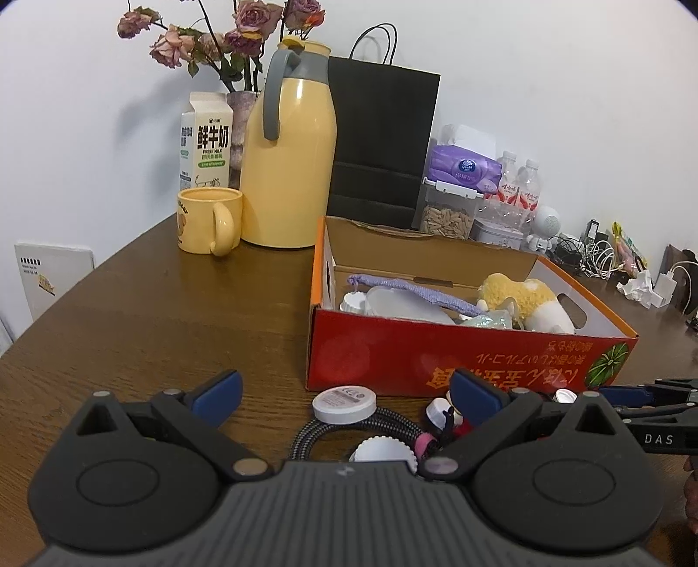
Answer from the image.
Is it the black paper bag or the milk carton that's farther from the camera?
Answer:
the black paper bag
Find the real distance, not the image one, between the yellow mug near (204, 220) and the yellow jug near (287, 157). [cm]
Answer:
13.7 cm
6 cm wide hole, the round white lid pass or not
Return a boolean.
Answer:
true
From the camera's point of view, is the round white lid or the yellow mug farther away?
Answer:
the yellow mug
